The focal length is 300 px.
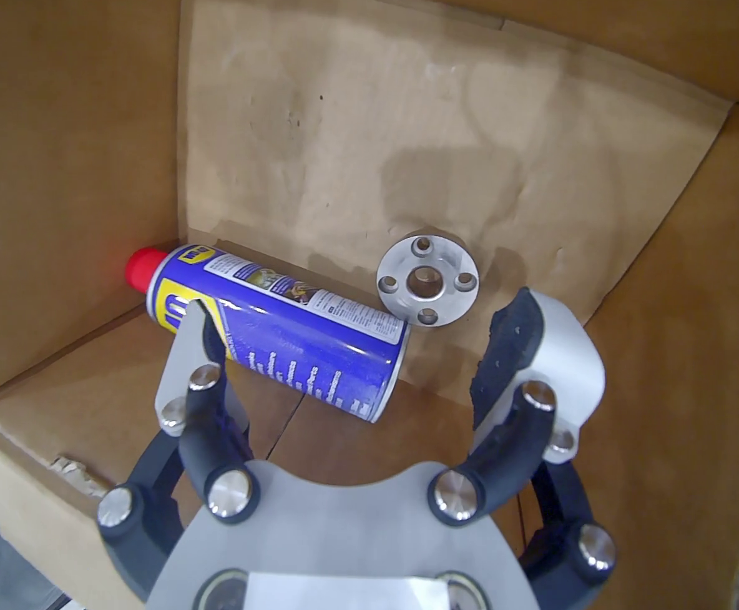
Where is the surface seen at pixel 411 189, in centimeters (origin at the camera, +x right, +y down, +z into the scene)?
(2.3, -6.6, 16.9)

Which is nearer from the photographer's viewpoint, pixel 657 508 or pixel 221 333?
pixel 657 508

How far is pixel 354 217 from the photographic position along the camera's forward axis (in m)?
0.185

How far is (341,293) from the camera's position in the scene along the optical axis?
21.3cm

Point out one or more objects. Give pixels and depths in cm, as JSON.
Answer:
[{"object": "round metal flange", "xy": [427, 280], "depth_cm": 18.8}]

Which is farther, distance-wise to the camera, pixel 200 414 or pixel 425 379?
pixel 425 379

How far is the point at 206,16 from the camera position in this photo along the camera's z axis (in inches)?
5.87

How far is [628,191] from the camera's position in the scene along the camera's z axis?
0.470 feet

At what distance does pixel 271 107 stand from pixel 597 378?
20.0cm

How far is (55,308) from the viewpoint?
6.13 inches

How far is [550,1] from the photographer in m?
0.097

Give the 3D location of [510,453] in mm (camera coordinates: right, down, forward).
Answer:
(31, 34, 68)

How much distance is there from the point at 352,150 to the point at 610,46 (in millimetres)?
128

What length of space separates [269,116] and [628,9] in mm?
170

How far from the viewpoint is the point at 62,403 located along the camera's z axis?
0.147 m

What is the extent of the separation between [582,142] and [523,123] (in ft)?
0.096

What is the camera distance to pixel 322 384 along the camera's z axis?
169mm

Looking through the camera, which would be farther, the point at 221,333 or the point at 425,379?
the point at 425,379
